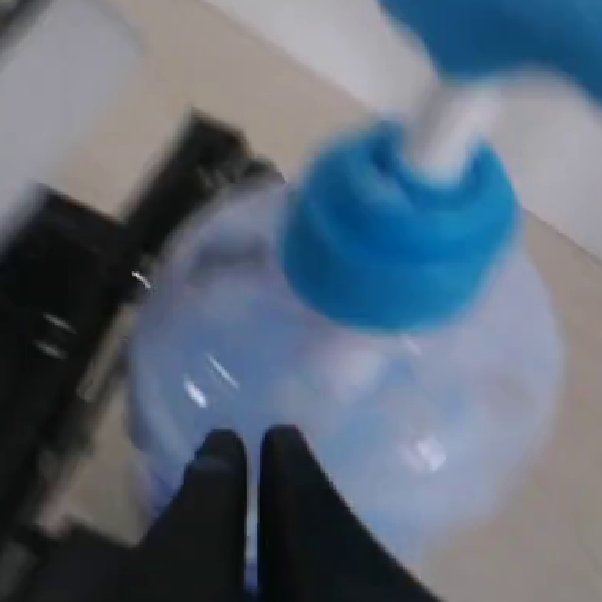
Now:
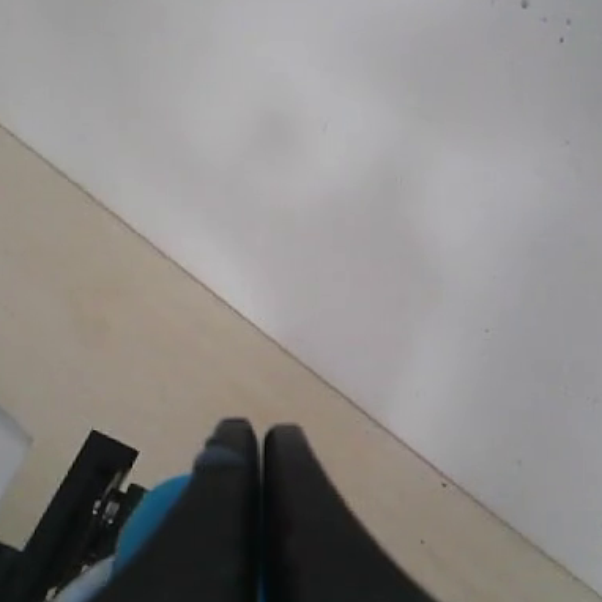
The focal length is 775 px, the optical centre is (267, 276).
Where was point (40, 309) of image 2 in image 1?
[103, 121]
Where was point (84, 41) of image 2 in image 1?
out of view
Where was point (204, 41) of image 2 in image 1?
out of view
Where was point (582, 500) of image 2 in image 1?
out of view
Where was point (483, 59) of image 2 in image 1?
out of view
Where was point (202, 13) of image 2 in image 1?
out of view
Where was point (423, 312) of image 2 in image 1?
[540, 97]
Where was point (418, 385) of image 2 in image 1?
[528, 188]
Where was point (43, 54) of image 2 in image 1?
out of view
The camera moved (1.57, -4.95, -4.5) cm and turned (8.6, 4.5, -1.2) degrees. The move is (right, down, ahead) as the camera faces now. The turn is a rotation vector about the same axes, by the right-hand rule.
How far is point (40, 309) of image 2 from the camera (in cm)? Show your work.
Match in image 1: (103, 121)
Lens distortion: small
Without the rotation = (103, 121) rotated by (-8.6, -4.5, 1.2) degrees = (44, 233)
Disparity in y = 233 - 309 = -76 px
Pixels from centre = 233 - 276 = -43 px
Depth = (focal length * move down - pixels from centre * move ahead) / disparity = (775 * (-4.95) - (-43) * (-4.5)) / (-76) = (-3836.25 - 193.5) / (-76) = -4029.75 / (-76) = 53.0 cm
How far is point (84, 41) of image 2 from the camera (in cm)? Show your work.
Match in image 1: out of view, so can't triangulate
Estimated depth ~ 59.2 cm
